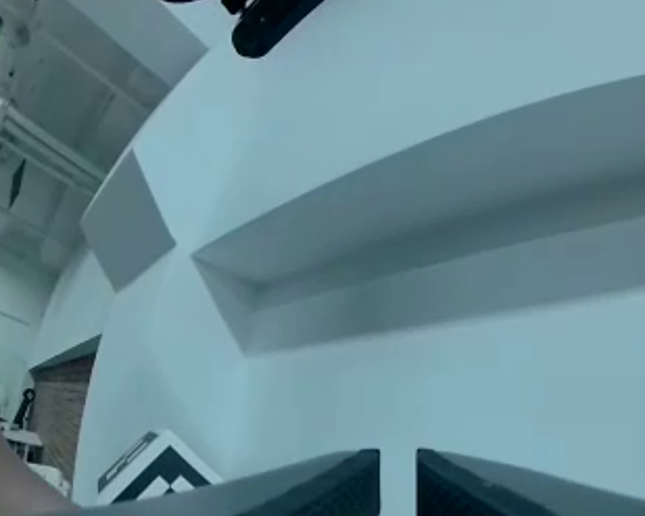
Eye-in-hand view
Query: Of the spot at (247, 118) and the spot at (349, 485), which lies nearer to the camera? Tell me briefly.
Result: The nearer one is the spot at (349, 485).
Query: Distance of the spot at (537, 115) from the lens? Tell me briefly.
Result: That's 262 millimetres.
Query: So how far away from us is the spot at (157, 247) in this picture? Tell me briefly.
Result: I'd say 620 millimetres.
Query: Depth estimate for the spot at (554, 86), please. Tell me briefly.
Result: Roughly 244 millimetres from the viewpoint.
Query: So how far away from us is the spot at (556, 143) in this picture? Tell me briefly.
Result: 280 millimetres from the camera.
Query: Roughly how far is the spot at (247, 118) from the spot at (556, 143) in the actual scene? Tell me briefly.
Result: They're about 710 millimetres apart.
Query: Give me the depth of the spot at (355, 107). Tell me briefly.
Result: It's roughly 458 millimetres from the lens.
